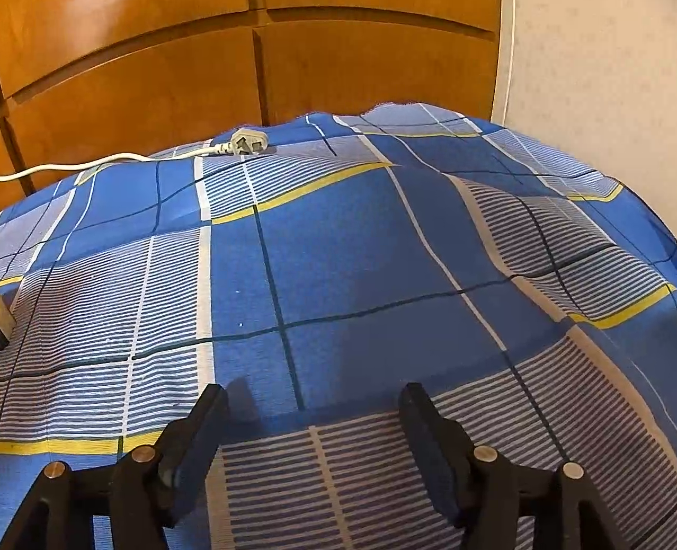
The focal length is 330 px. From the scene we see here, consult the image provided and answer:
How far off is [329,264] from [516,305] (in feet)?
0.35

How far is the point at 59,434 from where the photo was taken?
9.3cm

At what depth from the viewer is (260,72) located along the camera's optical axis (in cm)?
35.6

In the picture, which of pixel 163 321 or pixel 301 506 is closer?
pixel 301 506

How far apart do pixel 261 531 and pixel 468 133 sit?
448mm

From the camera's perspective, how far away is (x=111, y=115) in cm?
31.4

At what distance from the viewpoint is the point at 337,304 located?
158 mm

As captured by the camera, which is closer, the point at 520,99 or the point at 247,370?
the point at 247,370

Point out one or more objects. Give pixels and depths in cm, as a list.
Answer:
- single plug (248, 144): 29.2 cm

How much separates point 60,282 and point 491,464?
26.5 centimetres

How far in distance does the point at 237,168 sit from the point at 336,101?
0.26m

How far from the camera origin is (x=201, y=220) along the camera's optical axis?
0.22m

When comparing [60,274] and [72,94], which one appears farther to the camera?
[72,94]

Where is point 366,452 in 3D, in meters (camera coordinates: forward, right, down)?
(0.103, 0.011, 0.062)

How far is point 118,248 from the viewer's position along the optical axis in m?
0.20

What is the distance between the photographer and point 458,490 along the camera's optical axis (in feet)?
0.20

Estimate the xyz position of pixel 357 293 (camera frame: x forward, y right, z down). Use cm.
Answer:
(16.4, 0.9, 0.9)

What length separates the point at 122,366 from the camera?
0.412 ft
